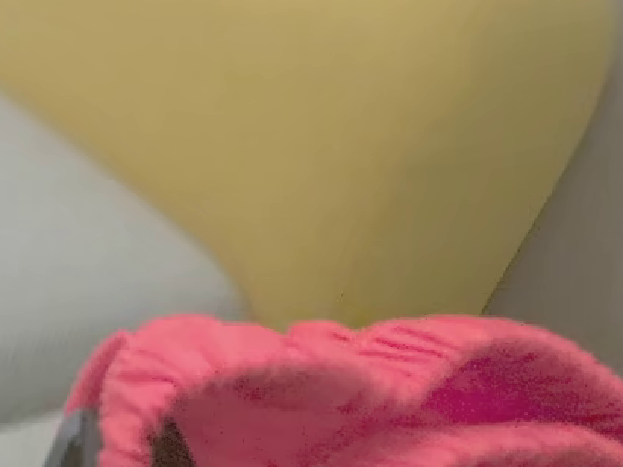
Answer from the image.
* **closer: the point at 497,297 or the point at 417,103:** the point at 417,103
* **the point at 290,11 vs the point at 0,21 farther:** the point at 0,21
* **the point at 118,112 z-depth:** 0.894 m
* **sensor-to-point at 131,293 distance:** 0.621 m
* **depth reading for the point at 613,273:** 0.882 m
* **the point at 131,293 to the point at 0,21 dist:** 0.646 m
